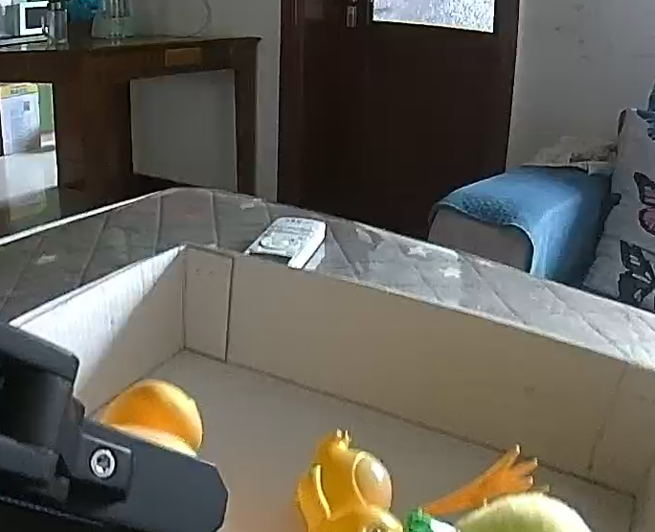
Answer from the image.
How far back from the lens is pixel (378, 178) in meters? Roughly is fine.
=> 2.6 meters
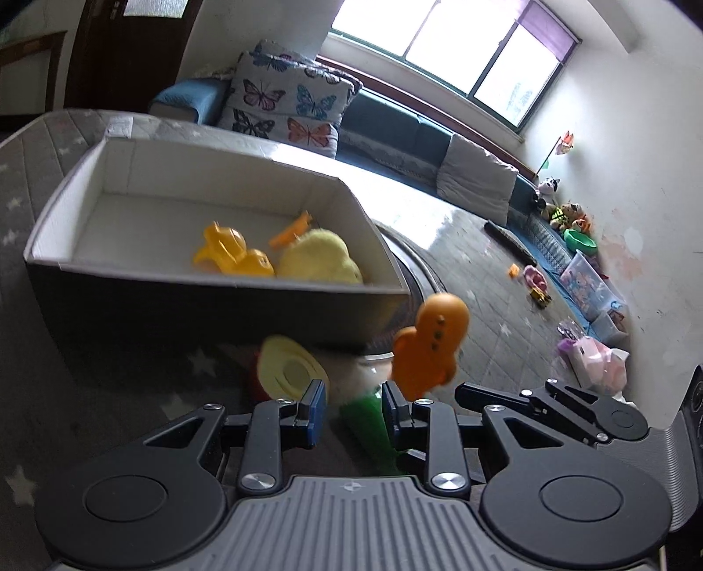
How far back from the lens is pixel (363, 442) in meters? Roughly is fine.
=> 0.2 meters
